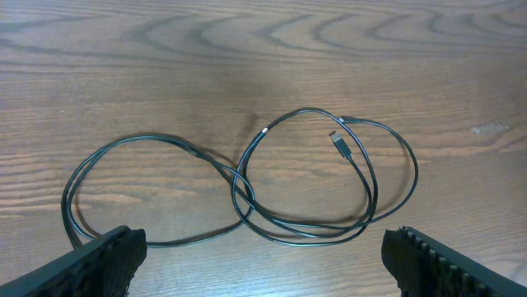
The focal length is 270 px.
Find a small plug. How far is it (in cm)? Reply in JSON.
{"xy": [339, 143], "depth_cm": 41.5}
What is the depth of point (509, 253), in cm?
42.3
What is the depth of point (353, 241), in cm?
38.6
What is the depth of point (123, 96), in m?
0.381
